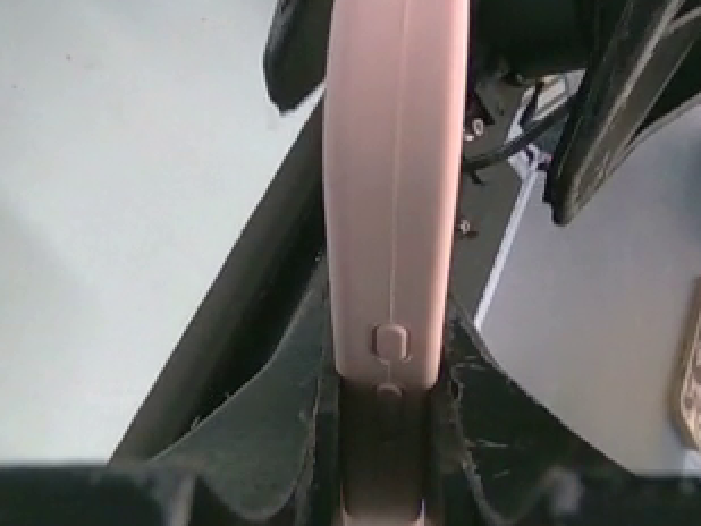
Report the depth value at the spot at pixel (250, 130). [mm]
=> Roughly 377 millimetres
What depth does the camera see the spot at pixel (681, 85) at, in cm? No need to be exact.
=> Roughly 17 centimetres
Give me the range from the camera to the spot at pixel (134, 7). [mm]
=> Roughly 332 millimetres
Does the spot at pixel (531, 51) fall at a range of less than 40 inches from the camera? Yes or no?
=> Yes
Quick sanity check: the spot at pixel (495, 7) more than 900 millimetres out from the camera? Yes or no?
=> No
